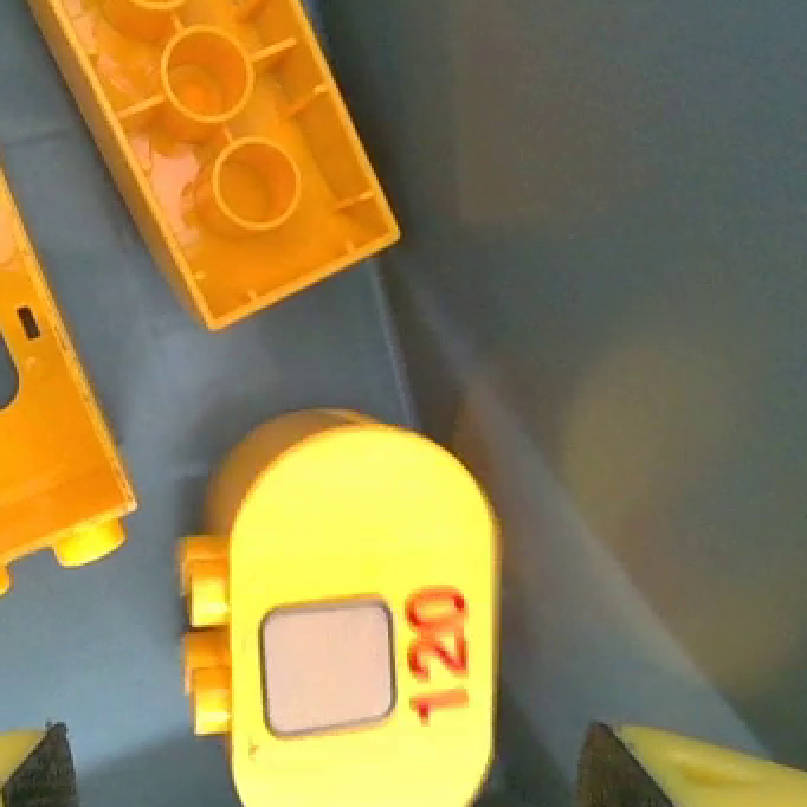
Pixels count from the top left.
1. If the image is split into two equal columns numbered 0 and 1 from the right, which holds the yellow brick at (192, 79), column 0 or column 1?
column 1
2. Someone directly behind the camera, looking where it looks, wants to face the grey container at (701, 211). Should they turn right or left?
right
3. To grab the yellow brick at (192, 79), should the gripper move toward the right or left side of the image?
left
4. Is more or less of the grey container at (701, 211) found on the photo's right half than on its left half?
more
